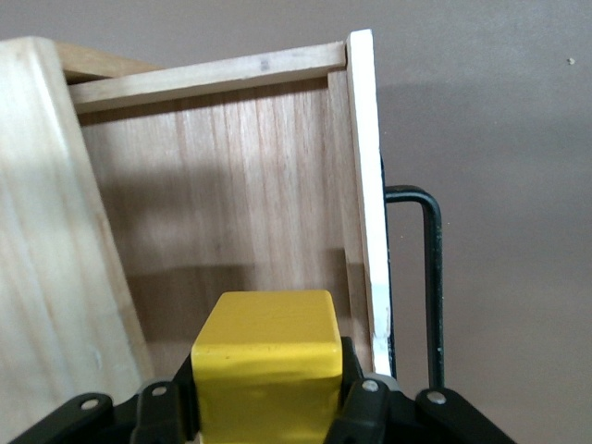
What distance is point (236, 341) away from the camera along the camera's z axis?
0.396 feet

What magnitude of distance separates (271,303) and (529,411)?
40.5 cm

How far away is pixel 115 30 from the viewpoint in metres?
0.324

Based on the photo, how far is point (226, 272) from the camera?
0.215 metres

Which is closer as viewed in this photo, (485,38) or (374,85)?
(374,85)

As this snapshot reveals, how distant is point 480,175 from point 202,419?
31.0 centimetres

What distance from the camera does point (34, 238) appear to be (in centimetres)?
14.9

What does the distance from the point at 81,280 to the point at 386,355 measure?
0.149 m

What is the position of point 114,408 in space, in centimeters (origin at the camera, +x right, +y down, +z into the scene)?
(-5.8, 5.8, 11.1)

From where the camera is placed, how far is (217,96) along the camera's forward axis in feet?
0.604

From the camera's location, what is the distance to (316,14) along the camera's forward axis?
30.4 centimetres

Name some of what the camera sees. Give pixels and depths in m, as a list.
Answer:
- drawer floor (231, 194): 0.201 m
- block (266, 357): 0.116 m

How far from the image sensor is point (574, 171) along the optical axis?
0.319 metres

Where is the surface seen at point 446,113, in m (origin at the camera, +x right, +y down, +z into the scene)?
(0.131, -0.098, 0.316)

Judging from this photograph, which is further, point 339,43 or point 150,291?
point 150,291

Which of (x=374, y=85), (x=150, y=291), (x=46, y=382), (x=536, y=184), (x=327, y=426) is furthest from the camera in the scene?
(x=536, y=184)

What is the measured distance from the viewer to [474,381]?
0.394m

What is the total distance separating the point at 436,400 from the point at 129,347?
0.130 meters
